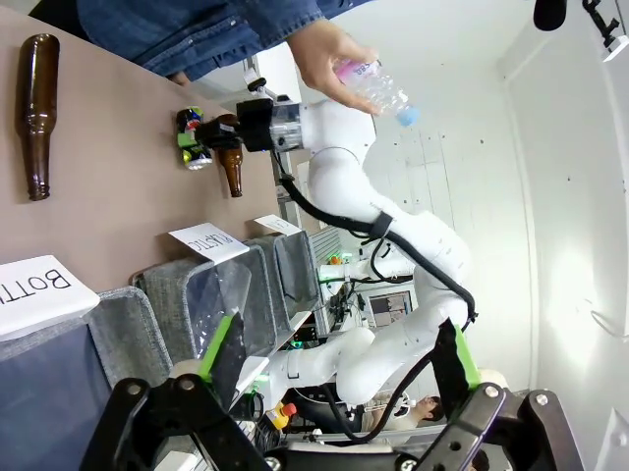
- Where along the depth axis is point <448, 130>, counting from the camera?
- The depth is 3052 millimetres.
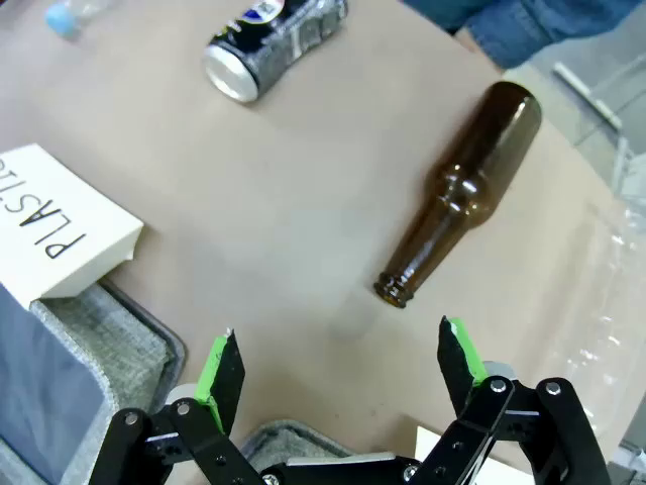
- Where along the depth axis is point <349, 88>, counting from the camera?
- The depth is 272 millimetres.
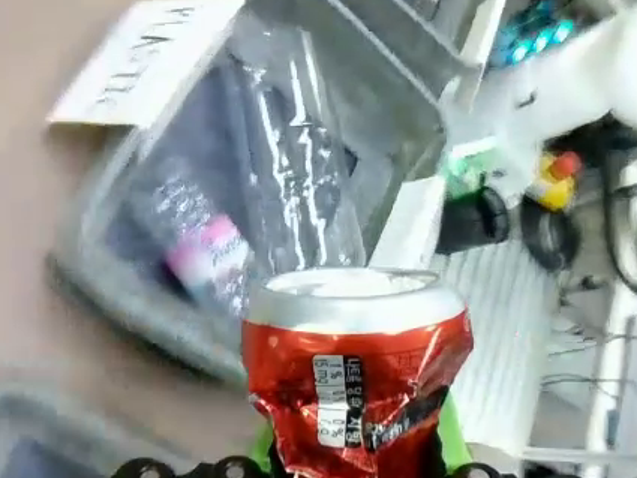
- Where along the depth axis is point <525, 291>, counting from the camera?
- The depth is 853 millimetres.
